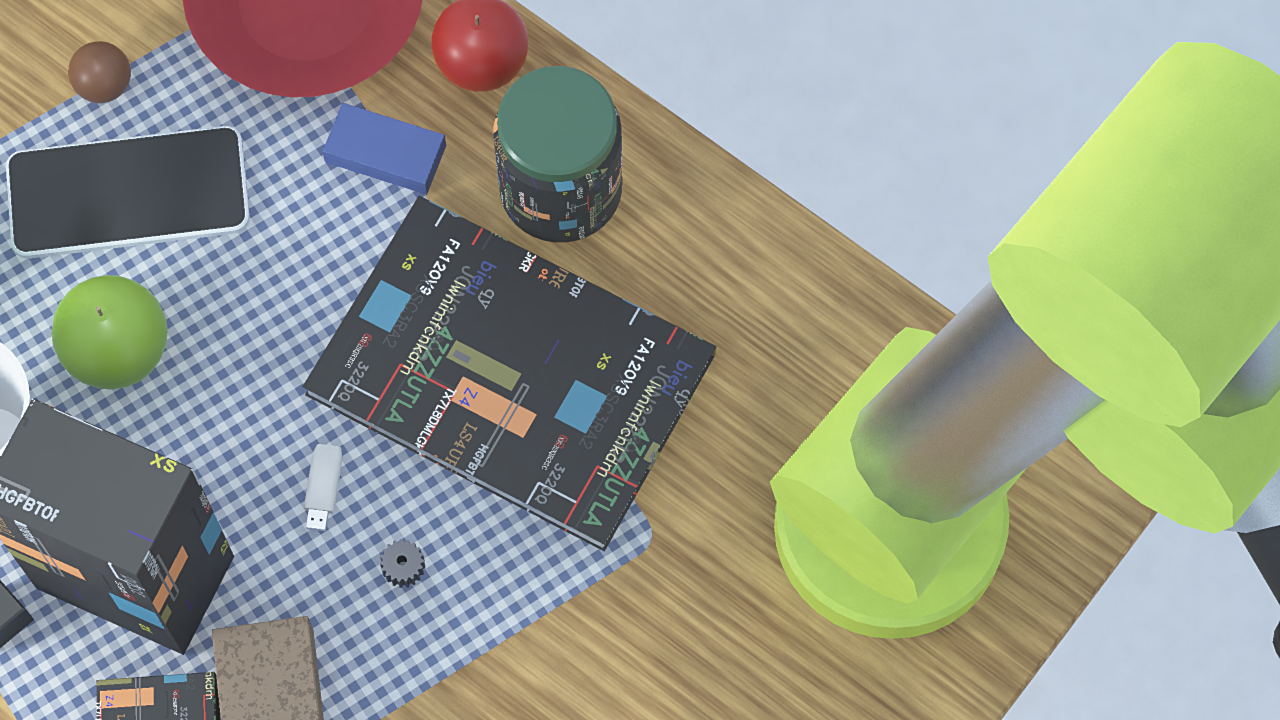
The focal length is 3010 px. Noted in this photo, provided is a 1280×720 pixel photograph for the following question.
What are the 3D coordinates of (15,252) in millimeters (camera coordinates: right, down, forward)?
(-396, -68, 1912)

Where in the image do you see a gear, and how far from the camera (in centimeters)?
(399, 556), 183.6 centimeters

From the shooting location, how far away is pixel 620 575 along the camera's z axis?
1.85m

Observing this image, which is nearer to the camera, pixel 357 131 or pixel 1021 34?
pixel 357 131

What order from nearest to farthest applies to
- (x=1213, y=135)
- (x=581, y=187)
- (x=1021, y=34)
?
1. (x=1213, y=135)
2. (x=581, y=187)
3. (x=1021, y=34)

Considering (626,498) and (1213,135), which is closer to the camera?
(1213,135)

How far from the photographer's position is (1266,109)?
120.0 cm

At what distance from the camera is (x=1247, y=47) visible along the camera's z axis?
8.985 feet

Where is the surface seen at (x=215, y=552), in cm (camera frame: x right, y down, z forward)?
(-25.4, 11.5, 180.0)

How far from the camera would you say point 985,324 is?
1.39 meters

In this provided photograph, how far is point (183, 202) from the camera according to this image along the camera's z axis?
1.92m

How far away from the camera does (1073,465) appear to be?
187.0 cm

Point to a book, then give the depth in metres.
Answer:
(510, 372), 1.872 metres

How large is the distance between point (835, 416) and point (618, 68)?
42.05 inches

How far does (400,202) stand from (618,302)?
15.9 cm

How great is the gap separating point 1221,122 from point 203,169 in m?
0.89

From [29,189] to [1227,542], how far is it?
3.751 feet

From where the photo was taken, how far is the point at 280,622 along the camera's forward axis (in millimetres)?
1799

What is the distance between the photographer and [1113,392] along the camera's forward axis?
1.26 m
